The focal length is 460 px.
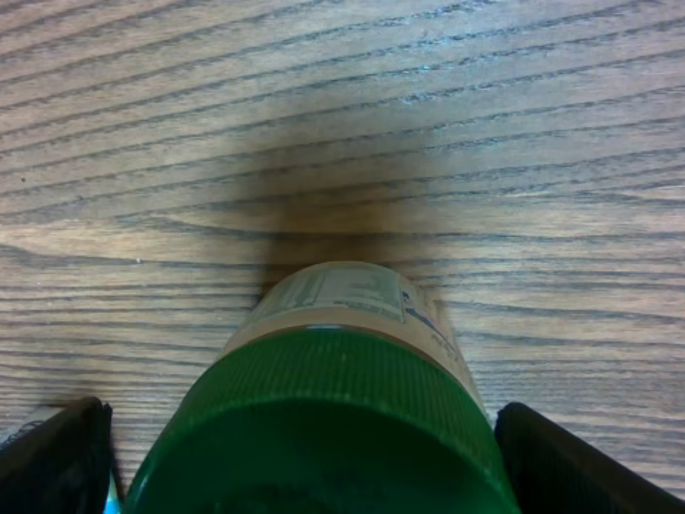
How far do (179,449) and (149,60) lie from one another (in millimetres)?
118

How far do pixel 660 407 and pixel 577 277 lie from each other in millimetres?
50

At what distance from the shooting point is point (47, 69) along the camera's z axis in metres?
0.139

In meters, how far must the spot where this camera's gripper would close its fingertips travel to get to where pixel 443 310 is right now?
0.067

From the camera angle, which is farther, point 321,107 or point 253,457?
point 321,107

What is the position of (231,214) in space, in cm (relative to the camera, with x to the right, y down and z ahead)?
(-3.5, -1.3, 14.6)

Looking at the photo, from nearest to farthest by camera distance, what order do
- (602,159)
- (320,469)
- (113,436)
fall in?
(320,469) < (602,159) < (113,436)

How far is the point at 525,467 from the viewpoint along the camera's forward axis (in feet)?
0.285

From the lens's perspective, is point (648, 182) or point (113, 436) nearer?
point (648, 182)

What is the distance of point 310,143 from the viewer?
0.139 meters

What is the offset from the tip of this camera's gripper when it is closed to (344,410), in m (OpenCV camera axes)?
(0.006, -0.013, -0.031)

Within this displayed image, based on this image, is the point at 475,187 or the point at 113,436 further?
the point at 113,436

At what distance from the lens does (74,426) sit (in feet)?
0.264

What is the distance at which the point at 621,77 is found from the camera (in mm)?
131

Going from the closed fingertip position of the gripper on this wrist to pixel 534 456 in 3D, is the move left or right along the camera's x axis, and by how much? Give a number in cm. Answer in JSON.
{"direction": "right", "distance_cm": 4.0}

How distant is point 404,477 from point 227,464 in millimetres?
25

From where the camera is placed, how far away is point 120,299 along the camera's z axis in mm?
154

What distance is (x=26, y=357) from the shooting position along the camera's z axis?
16.1cm

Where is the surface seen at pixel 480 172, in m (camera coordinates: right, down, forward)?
(0.040, -0.025, 0.138)

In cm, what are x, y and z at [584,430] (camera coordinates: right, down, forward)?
(7.8, 5.6, 15.3)

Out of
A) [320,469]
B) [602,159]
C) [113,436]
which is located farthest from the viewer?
[113,436]

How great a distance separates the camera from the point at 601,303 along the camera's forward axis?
0.144 meters

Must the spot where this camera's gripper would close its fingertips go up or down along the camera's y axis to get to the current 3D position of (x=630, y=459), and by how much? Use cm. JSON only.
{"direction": "down", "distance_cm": 3.1}

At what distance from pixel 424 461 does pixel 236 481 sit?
27mm

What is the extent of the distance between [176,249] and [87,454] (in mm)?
76

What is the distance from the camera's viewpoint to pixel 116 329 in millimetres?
157

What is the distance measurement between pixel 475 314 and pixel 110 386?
0.423 feet
